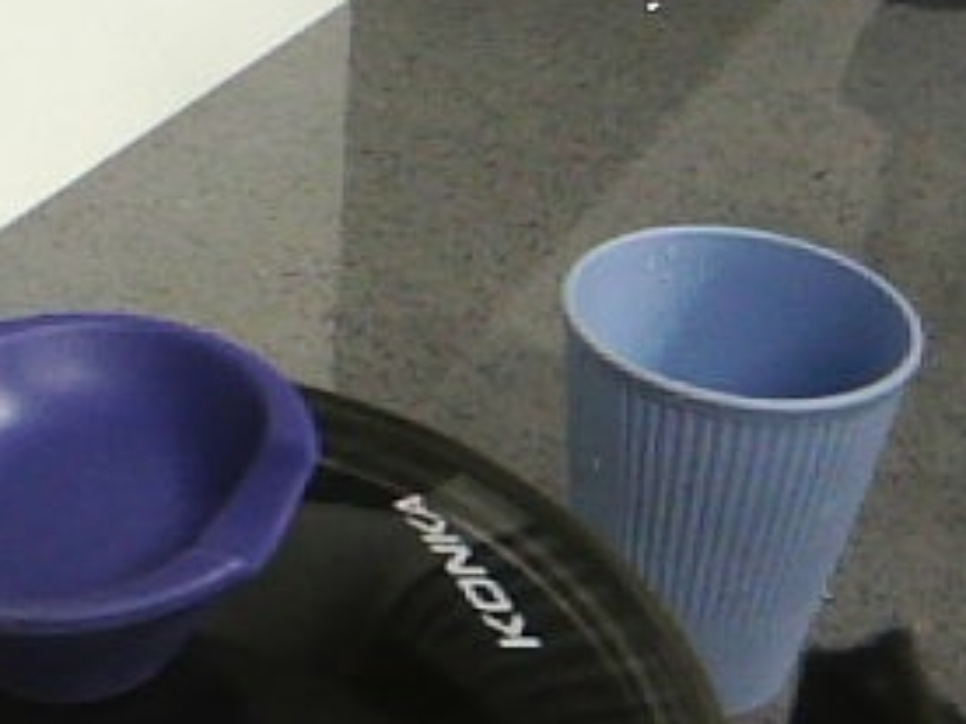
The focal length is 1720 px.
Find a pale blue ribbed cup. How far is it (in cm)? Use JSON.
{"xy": [743, 358], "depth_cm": 43.4}
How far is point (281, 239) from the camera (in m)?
0.629
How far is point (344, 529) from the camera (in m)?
0.281
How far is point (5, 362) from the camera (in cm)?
22.0
